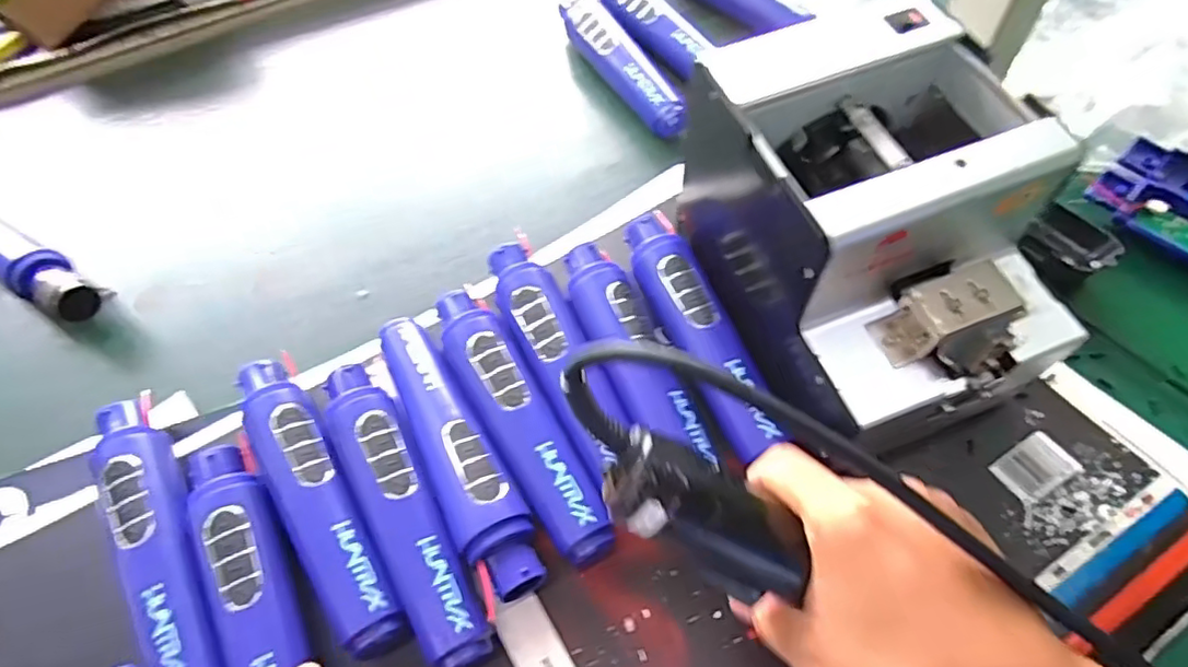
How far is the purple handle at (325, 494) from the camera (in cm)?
35.5
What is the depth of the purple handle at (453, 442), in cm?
36.6
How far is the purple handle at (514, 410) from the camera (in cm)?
37.1
